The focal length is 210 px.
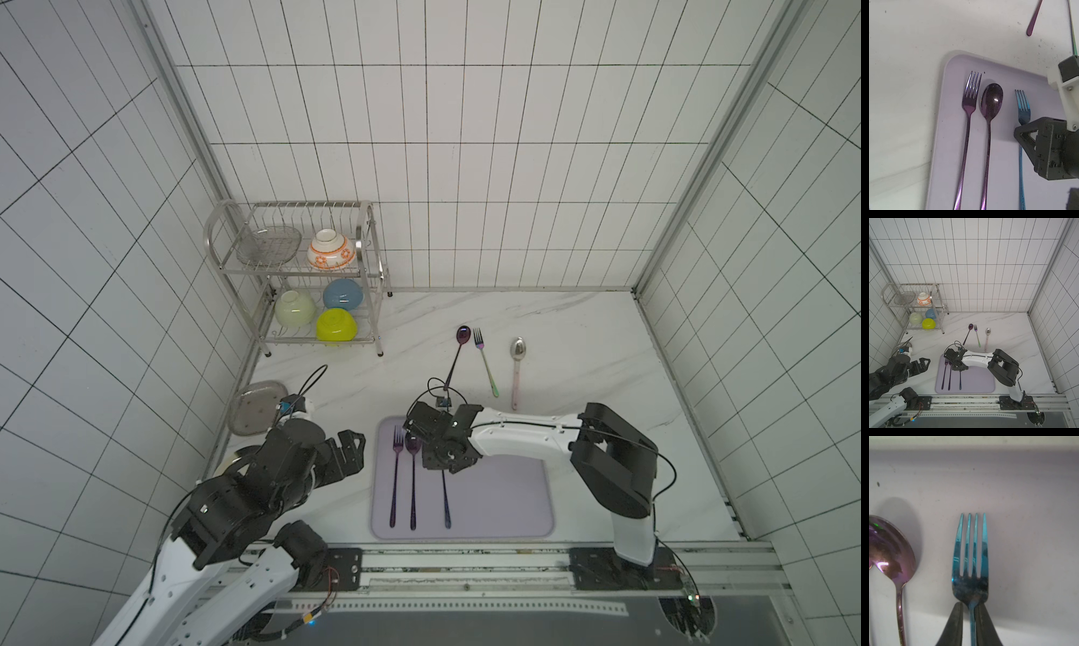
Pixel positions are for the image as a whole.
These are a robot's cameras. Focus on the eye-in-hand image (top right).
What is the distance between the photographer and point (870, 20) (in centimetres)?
26.5

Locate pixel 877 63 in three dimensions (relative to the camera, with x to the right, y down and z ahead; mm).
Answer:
(-133, -54, 267)

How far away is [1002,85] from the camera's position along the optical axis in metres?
0.364

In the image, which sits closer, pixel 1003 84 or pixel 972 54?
pixel 972 54

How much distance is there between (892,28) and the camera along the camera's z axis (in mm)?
280

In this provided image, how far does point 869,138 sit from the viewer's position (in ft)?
0.845

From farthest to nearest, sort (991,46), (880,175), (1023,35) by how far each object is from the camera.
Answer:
1. (1023,35)
2. (991,46)
3. (880,175)

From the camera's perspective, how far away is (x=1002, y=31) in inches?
14.75

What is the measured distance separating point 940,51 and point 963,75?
50 mm

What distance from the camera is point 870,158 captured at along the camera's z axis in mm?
257

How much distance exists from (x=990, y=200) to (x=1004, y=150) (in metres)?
0.072

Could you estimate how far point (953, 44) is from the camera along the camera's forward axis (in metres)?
0.325

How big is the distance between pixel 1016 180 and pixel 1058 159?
4.37 inches

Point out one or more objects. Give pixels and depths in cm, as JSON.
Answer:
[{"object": "purple fork", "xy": [968, 101], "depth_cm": 32.1}, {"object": "purple spoon", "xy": [990, 101], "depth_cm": 32.5}, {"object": "lavender mat", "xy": [1004, 69], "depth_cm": 37.0}]

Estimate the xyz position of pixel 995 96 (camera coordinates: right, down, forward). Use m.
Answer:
(0.032, -0.014, 0.327)

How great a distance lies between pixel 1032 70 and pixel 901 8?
25.7cm

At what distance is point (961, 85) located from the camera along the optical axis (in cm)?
32.5

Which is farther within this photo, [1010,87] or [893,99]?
[1010,87]
